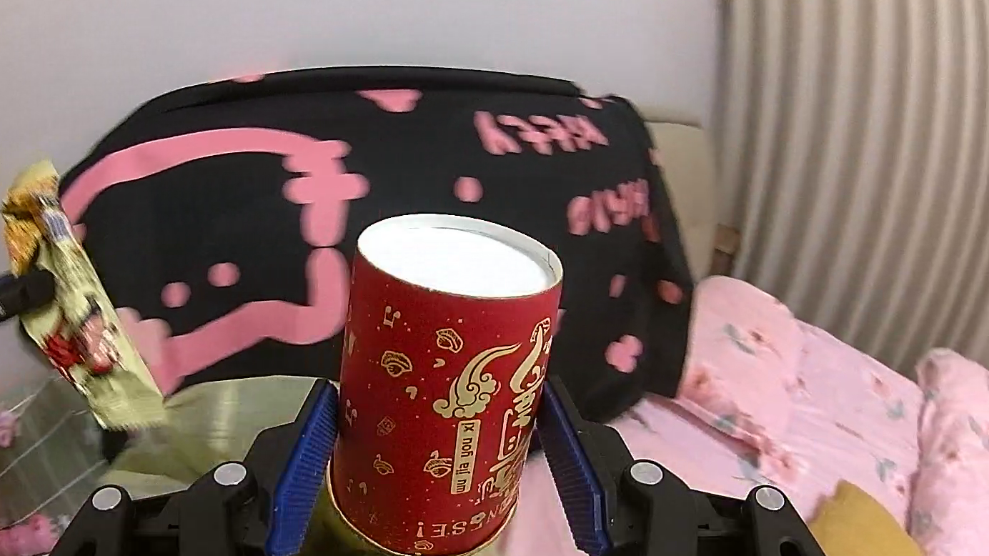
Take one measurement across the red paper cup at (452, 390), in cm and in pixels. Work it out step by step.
True size ≈ 4.8 cm
Edge pixels: (341, 375), (537, 403)
Size in pixels = sqrt((537 - 341)^2 + (403 - 375)^2) = 198 px
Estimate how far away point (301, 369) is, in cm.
35.9
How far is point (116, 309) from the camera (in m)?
0.274
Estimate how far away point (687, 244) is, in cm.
105.0
